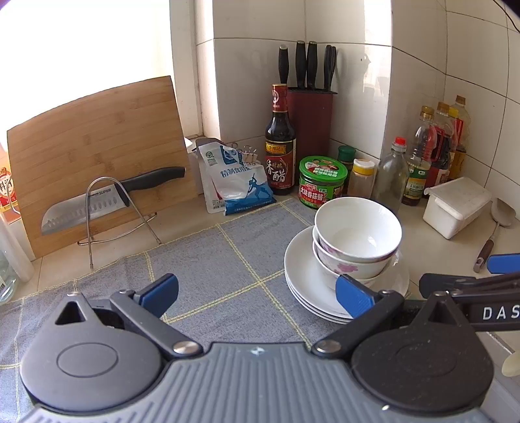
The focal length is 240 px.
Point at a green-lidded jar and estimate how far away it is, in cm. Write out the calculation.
Location: (322, 181)
Endpoints: (299, 182), (343, 183)
Span in the image = sqrt((343 - 299)^2 + (183 - 182)^2) = 44 px
Physical span: about 9.1 cm
Distance from the camera = focal length * physical span / span in the image = 240 * 9.1 / 44 = 49.6 cm
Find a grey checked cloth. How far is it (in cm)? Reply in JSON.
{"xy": [208, 266], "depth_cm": 37.9}
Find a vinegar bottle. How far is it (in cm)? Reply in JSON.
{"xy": [280, 143], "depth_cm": 47.3}
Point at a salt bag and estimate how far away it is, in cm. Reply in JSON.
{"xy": [234, 177], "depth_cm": 48.2}
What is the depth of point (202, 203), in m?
0.53
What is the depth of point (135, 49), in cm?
43.0
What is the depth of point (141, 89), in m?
0.36
